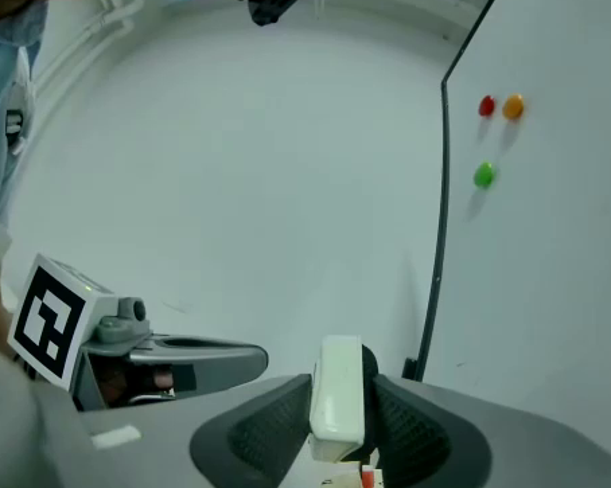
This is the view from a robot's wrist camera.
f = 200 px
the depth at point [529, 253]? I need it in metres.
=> The depth is 0.094m.
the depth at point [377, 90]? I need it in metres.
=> The depth is 0.903m.
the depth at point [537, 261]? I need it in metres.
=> The depth is 0.085m.
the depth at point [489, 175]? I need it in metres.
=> The depth is 0.156m.
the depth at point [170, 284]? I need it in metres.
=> The depth is 0.641m.
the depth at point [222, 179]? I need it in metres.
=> The depth is 0.753m.
